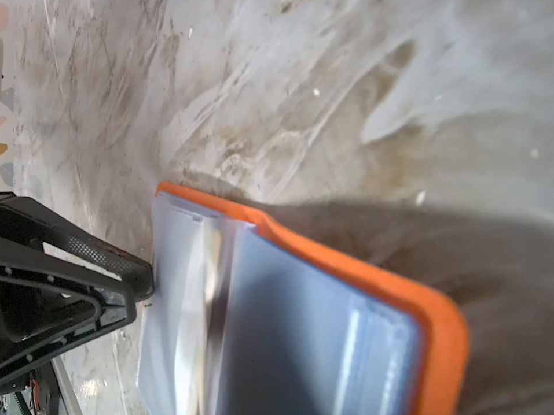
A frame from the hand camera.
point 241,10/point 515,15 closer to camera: point 515,15
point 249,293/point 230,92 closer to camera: point 249,293
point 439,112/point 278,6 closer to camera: point 439,112
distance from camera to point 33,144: 42.0 cm
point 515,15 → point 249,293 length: 8.0 cm
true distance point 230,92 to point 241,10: 2.5 cm
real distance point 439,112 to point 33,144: 46.2 cm
